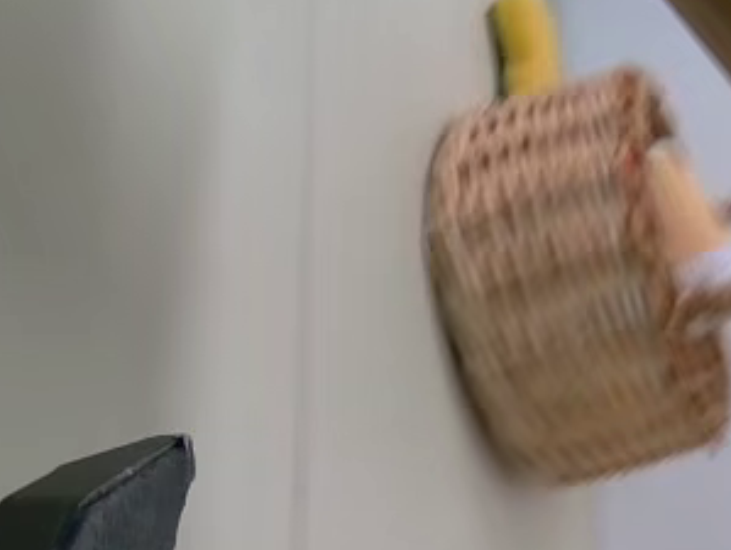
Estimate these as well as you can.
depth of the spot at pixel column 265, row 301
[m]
0.259 metres
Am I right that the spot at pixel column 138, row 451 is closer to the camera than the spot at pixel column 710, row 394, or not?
yes
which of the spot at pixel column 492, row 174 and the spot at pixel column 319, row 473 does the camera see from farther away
the spot at pixel column 492, row 174
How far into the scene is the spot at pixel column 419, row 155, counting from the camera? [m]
0.409 metres
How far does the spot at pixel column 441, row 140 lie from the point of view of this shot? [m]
0.426 metres
